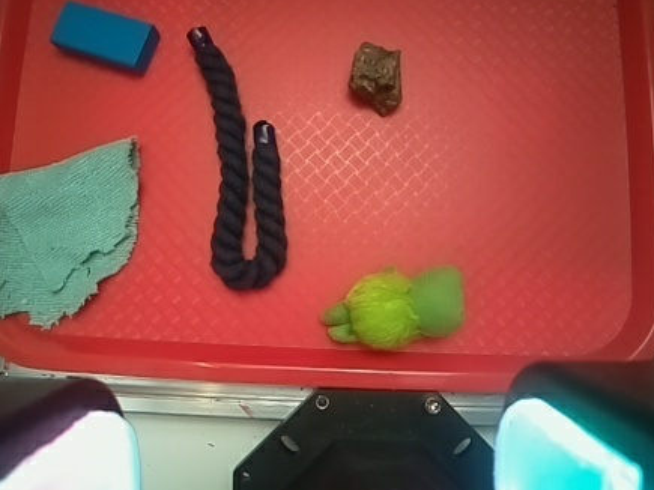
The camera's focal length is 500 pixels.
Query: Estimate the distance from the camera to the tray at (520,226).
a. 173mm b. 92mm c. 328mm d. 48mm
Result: c
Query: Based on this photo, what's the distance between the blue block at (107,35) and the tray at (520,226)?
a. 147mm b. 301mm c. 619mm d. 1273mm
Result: b
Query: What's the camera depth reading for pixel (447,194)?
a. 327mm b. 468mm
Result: a
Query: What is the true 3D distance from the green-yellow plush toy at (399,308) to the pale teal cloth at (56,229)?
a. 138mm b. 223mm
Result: b
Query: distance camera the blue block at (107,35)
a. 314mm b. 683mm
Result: a
